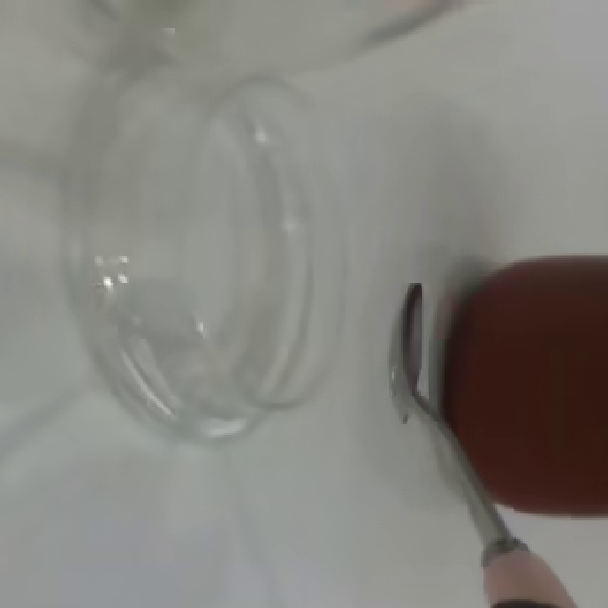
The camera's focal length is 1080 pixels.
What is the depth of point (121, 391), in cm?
24.8
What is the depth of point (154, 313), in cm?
25.7
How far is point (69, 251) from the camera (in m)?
0.233
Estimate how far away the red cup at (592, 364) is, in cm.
37.4
